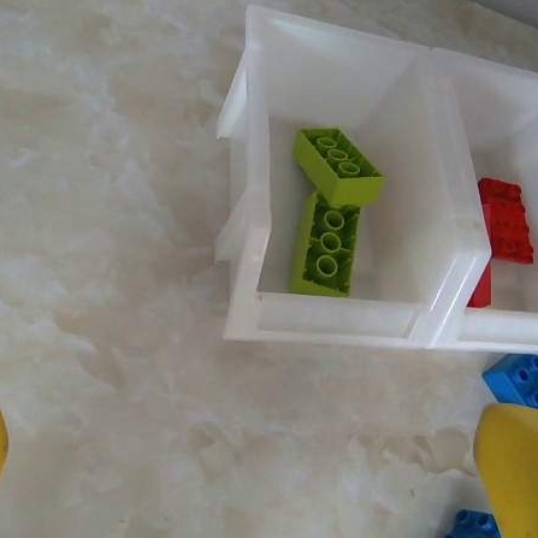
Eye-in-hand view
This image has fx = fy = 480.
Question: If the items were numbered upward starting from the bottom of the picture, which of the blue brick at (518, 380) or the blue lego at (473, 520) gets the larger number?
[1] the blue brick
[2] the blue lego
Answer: 1

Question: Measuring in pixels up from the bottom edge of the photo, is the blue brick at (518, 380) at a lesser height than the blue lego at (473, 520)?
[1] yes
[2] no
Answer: 2

